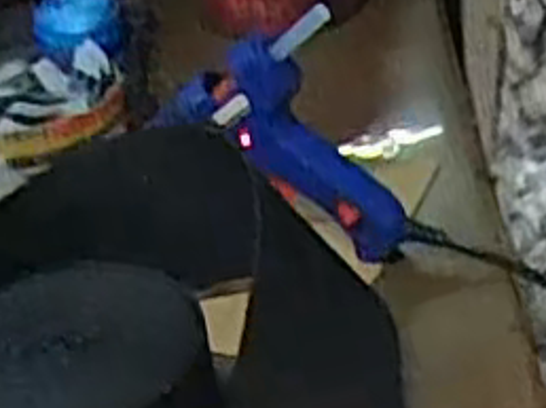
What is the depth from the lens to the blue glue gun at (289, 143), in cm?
53.4
